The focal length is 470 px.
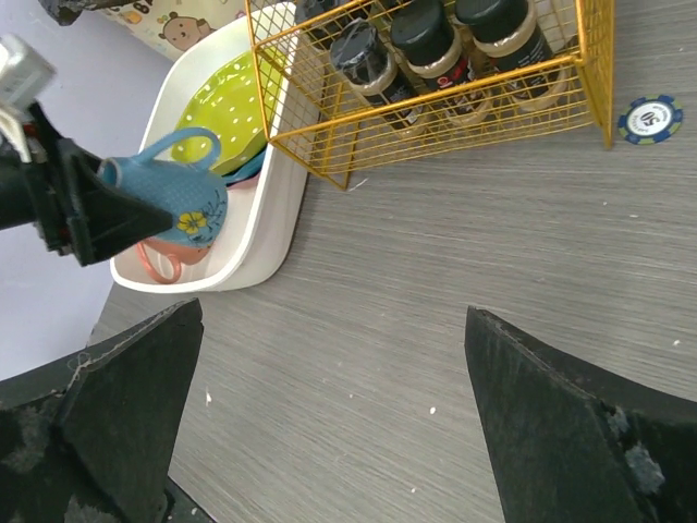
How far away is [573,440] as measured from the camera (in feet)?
0.268

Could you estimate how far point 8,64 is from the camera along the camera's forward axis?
287 mm

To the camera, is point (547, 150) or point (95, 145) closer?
point (547, 150)

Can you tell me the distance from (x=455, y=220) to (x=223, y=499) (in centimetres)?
36.0

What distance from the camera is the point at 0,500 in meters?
0.063

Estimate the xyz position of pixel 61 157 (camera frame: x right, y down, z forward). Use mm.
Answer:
(-202, -73, 326)

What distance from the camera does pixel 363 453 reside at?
1.309 ft

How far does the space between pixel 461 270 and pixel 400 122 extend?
0.136 meters

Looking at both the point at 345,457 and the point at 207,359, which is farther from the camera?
the point at 207,359

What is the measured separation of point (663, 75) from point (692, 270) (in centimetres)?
15.3

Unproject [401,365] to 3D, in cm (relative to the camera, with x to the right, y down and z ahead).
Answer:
(4.5, 8.9, 40.4)

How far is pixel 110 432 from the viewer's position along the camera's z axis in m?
0.091

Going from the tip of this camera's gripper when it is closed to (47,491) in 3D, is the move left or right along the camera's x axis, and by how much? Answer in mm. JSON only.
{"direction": "left", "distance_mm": 41}

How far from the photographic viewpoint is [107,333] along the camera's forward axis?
709 mm

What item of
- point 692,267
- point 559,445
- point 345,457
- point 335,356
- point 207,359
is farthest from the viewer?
point 207,359

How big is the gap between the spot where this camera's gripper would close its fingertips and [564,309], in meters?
0.252

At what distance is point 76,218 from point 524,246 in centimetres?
34.3

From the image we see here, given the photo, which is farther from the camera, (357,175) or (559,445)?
(357,175)

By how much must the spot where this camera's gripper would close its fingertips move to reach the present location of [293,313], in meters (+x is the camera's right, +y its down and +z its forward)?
(-0.052, 0.037, 0.346)

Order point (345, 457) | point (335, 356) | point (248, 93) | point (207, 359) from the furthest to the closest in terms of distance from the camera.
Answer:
point (248, 93), point (207, 359), point (335, 356), point (345, 457)

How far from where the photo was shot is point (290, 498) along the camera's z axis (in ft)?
1.402

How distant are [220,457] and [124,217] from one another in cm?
27.1

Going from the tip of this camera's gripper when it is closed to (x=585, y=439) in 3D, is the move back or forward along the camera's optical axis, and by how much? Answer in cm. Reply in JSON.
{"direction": "back", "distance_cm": 7.1}

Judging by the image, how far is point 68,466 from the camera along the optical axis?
0.252 feet

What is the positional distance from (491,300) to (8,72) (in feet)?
1.213

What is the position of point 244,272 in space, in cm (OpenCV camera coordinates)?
(-10.6, 1.2, 47.6)

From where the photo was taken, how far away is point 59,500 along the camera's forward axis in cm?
7.5
